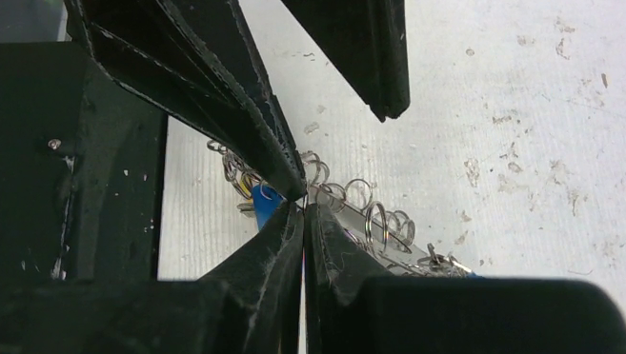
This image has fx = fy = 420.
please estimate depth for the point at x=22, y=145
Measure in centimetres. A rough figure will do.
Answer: 30 cm.
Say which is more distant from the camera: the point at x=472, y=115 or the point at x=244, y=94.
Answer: The point at x=472, y=115.
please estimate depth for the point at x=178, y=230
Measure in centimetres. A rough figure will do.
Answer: 29 cm.
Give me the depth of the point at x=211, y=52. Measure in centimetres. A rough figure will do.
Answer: 10 cm.
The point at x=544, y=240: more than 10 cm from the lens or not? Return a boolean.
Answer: True
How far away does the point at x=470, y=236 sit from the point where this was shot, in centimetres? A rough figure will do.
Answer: 29 cm.
